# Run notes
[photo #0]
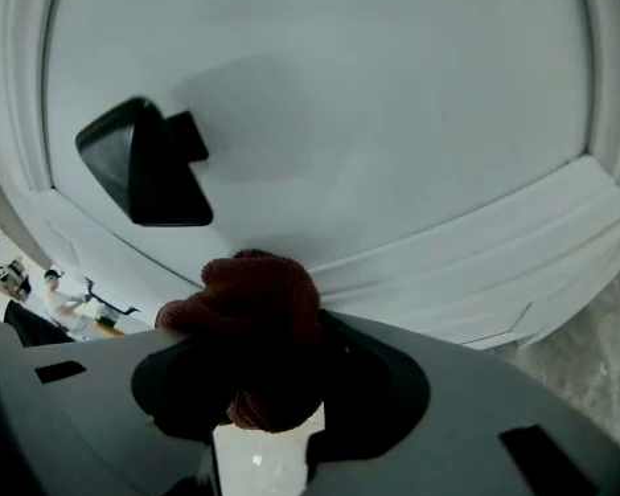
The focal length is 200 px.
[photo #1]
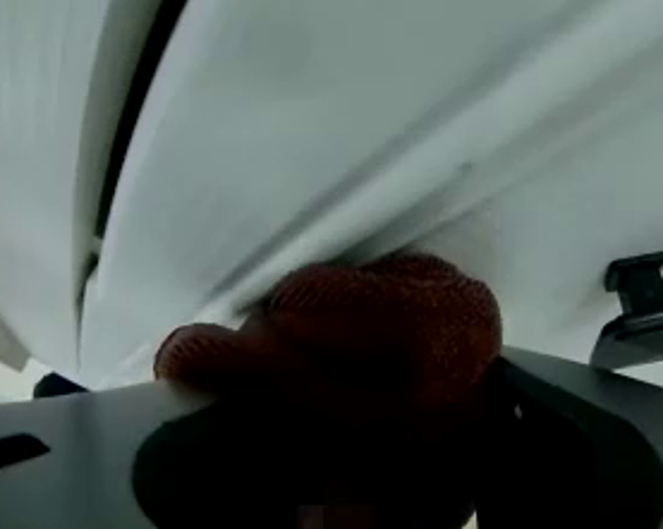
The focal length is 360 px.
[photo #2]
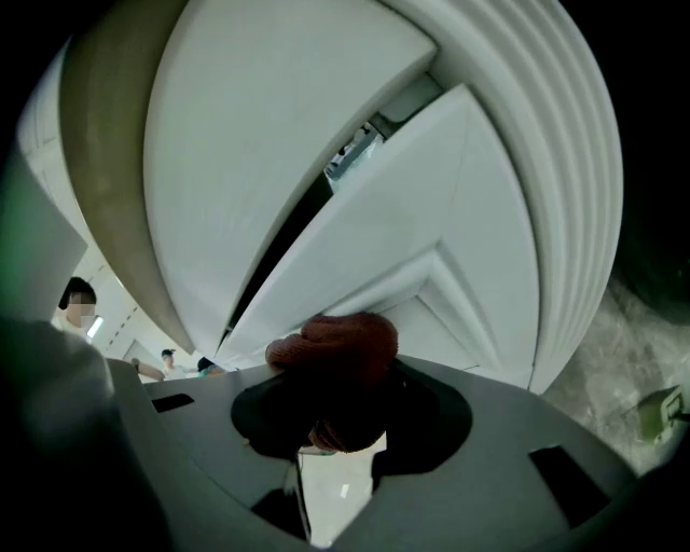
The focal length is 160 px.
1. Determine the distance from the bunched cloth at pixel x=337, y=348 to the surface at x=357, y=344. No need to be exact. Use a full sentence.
The distance separating the bunched cloth at pixel x=337, y=348 and the surface at x=357, y=344 is roughly 1 centimetre.
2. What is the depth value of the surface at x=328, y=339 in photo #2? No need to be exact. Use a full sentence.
Seen from the camera, the surface at x=328, y=339 in photo #2 lies at a depth of 9 centimetres.
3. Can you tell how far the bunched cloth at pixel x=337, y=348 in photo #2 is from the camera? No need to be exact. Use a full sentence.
The bunched cloth at pixel x=337, y=348 in photo #2 lies at roughly 8 centimetres from the camera.
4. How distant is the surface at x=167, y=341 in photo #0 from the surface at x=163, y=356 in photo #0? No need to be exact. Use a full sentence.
The segment joining the surface at x=163, y=356 in photo #0 and the surface at x=167, y=341 in photo #0 has a length of 1 centimetre.
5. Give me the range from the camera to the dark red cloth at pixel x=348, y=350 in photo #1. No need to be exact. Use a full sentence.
Seen from the camera, the dark red cloth at pixel x=348, y=350 in photo #1 lies at a depth of 10 centimetres.
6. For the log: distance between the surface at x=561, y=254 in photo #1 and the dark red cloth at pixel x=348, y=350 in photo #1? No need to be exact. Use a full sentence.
A string stretched from the surface at x=561, y=254 in photo #1 to the dark red cloth at pixel x=348, y=350 in photo #1 would measure 7 centimetres.
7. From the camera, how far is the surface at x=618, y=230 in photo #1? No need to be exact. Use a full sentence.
The estimated depth of the surface at x=618, y=230 in photo #1 from the camera is 9 centimetres.
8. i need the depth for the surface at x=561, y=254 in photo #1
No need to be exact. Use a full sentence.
The surface at x=561, y=254 in photo #1 is at a depth of 10 centimetres.
